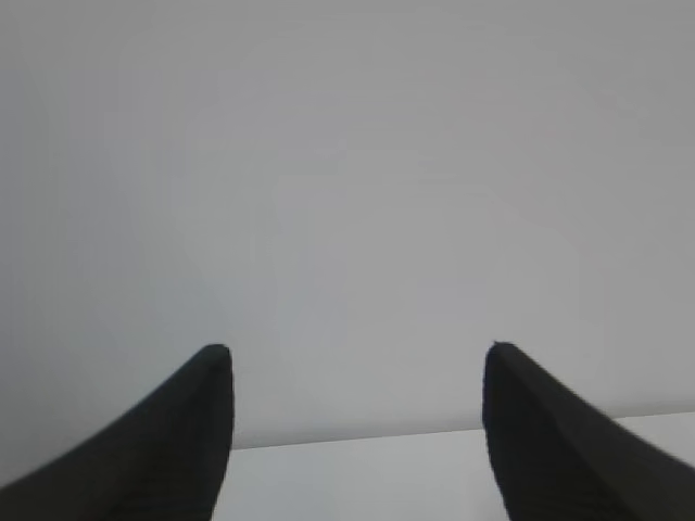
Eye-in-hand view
Prompt: If I'm looking through this camera, how far away is the white table at (358,478) in cm? Number only.
Response: 56.1

Prompt: If you measured straight from the spot at pixel (80,151) to the white table at (358,478) with a ruler, what would you get in cm? Number only.
Response: 41.8

Prompt: What's the range from the camera to the spot at pixel (250,212) in cm? Number only.
Response: 50.1

Prompt: Can you tell how far the spot at pixel (80,151) is from the camera in cm? Number only.
Response: 47.4

Prompt: Please identify which of the spot at pixel (264,450) and the spot at pixel (523,244) is nearest the camera.
Response: spot at pixel (523,244)

Prompt: Estimate how far from the lens the spot at pixel (394,505) is. Give it in cm. Number only.
Response: 52.4

Prompt: Estimate the camera's range to the spot at pixel (226,134). Give it in cm. Number only.
Response: 46.7

